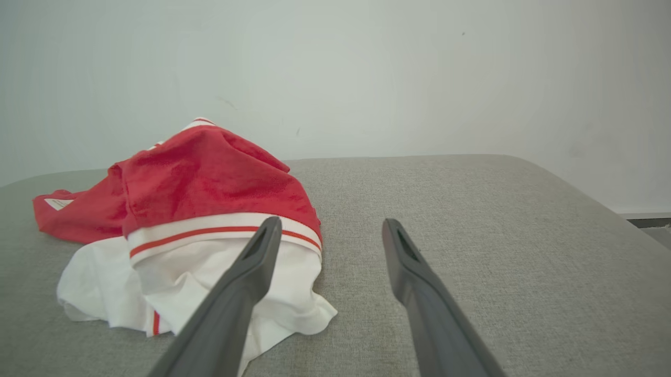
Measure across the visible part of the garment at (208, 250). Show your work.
True span ≈ 20.6 cm
Endpoints: (70, 318), (309, 201)
Apparent span = sqrt((309 - 70)^2 + (318 - 201)^2) = 266 px
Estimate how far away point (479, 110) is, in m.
0.610
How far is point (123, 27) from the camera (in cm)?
54.7
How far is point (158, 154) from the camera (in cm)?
16.0
